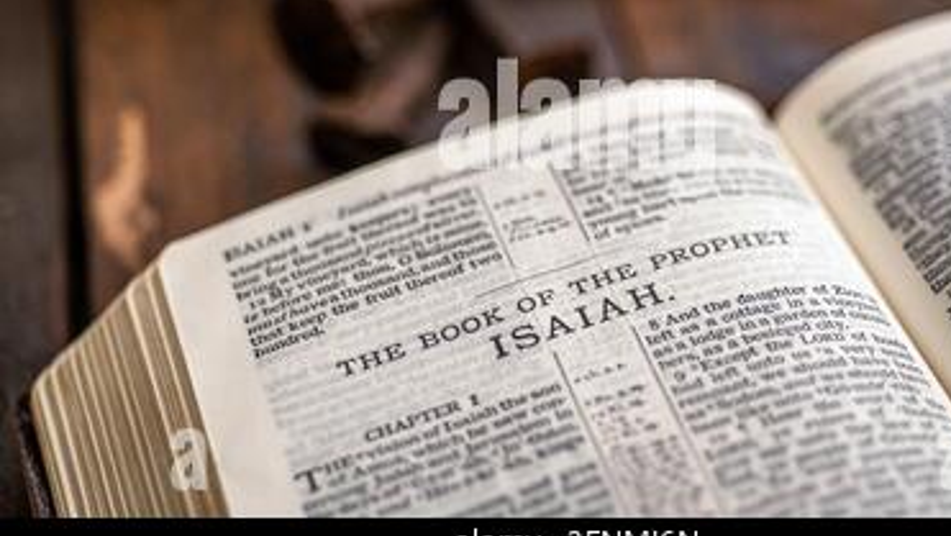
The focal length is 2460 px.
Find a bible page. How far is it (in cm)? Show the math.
Pixel: (570, 337)
Opposite edges: (178, 314), (931, 375)
Size in pixels = √((931 − 178)² + (375 − 314)²) = 755 px
Actual size ≈ 13.0 cm
Distance from the camera = focal length × actual size ÷ size in pixels = 2460 × 13.0 ÷ 755 = 42.4 cm
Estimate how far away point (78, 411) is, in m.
0.430
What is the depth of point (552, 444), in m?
0.408
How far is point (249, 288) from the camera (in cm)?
43.1
